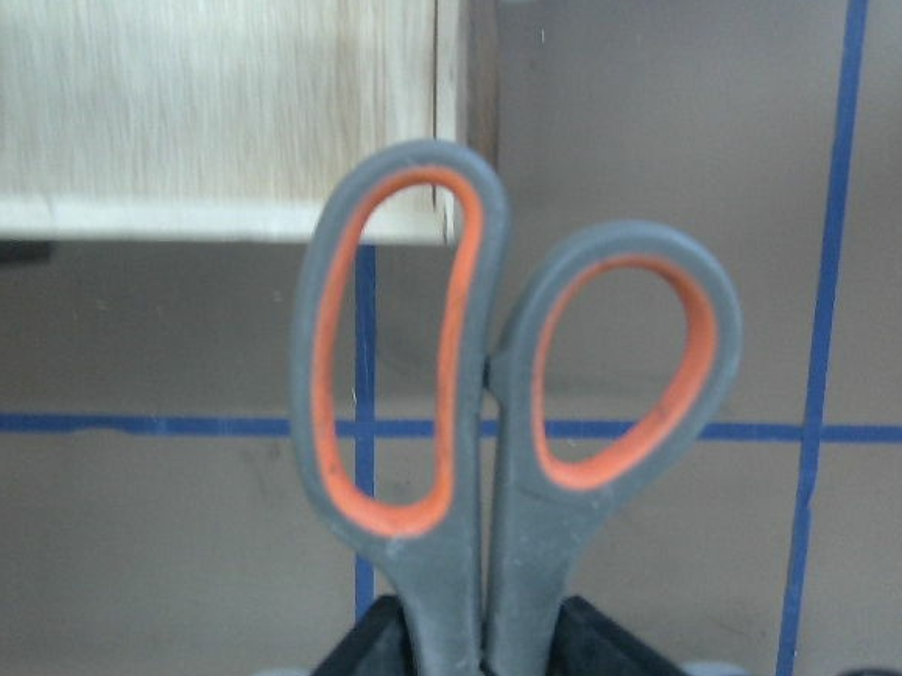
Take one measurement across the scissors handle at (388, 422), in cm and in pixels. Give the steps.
Real size ~ 3.6 cm
Opposite edges: (292, 416), (477, 428)
Size in pixels = sqrt((477 - 292)**2 + (428 - 416)**2) = 185 px
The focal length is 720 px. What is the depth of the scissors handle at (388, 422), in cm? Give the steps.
Distance = focal length * real size / size in pixels = 720 * 3.6 / 185 = 14.0 cm
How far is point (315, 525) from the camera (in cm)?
38.3
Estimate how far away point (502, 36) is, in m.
0.345
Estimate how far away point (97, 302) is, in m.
0.358
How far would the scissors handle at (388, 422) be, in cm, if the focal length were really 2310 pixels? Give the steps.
Distance = focal length * real size / size in pixels = 2310 * 3.6 / 185 = 45.0 cm
